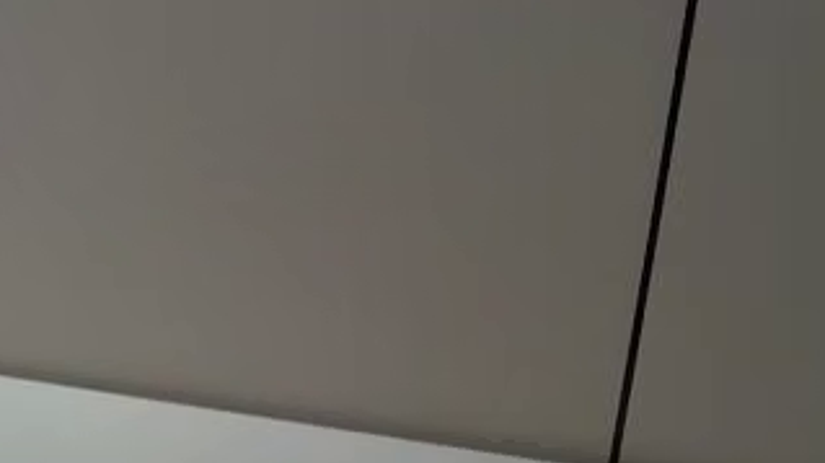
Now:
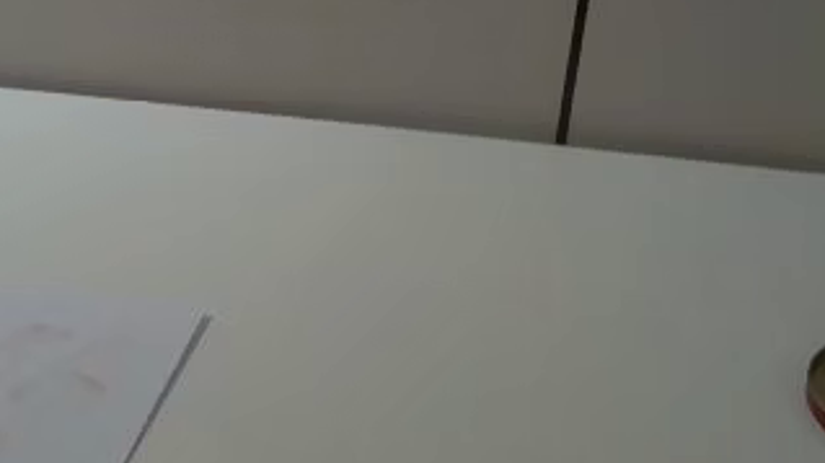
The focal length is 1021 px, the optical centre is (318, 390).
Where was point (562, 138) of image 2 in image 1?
[614, 462]
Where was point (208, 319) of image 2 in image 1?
out of view
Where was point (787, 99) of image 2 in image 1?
[802, 445]
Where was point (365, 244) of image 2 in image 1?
out of view
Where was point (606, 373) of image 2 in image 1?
out of view
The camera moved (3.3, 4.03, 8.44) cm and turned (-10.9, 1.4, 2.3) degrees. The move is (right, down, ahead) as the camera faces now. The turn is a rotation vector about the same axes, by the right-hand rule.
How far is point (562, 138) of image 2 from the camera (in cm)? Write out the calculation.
Same point in image 1: (614, 462)
Lens distortion: small
With the camera's turn undone = (614, 462) rotated by (10.9, -1.4, -2.3) degrees = (587, 256)
Shift in y = 256 - 138 = 118 px
Pixels from centre = 256 - 390 = -134 px
Depth = (focal length * move down - pixels from centre * move ahead) / shift = (1021 * 4.03 - (-134) * 8.44) / 118 = (4114.63 - (-1130.96)) / 118 = 5245.59 / 118 = 44.5 cm
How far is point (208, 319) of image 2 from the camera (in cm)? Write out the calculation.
Same point in image 1: out of view, so can't triangulate
Depth ~ 31.9 cm
